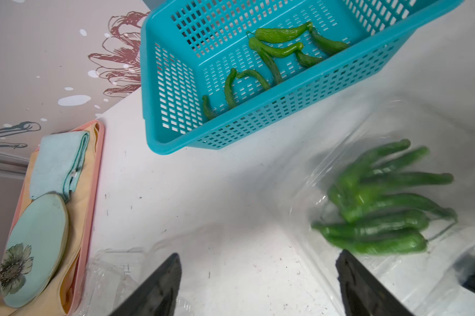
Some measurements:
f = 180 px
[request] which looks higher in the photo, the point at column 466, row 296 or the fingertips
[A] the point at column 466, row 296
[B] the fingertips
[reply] [B] the fingertips
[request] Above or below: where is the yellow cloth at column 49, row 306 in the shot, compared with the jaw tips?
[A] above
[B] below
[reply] [B] below
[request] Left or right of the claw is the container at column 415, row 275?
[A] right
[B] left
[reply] [A] right
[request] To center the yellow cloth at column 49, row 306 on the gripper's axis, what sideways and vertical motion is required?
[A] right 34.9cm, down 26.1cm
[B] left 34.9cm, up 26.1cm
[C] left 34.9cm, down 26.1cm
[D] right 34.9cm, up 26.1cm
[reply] [C] left 34.9cm, down 26.1cm
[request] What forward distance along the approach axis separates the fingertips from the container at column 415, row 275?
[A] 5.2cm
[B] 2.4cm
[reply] [A] 5.2cm
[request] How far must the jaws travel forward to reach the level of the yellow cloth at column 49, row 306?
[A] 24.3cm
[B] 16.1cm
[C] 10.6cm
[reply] [C] 10.6cm
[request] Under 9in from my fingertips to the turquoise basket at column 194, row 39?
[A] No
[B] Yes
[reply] [A] No
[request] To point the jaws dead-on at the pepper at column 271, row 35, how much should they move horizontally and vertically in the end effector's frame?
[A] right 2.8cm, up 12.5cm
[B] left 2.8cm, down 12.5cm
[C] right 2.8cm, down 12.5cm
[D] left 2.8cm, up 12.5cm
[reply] [A] right 2.8cm, up 12.5cm
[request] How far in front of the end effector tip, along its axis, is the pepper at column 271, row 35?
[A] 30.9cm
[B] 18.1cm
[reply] [A] 30.9cm
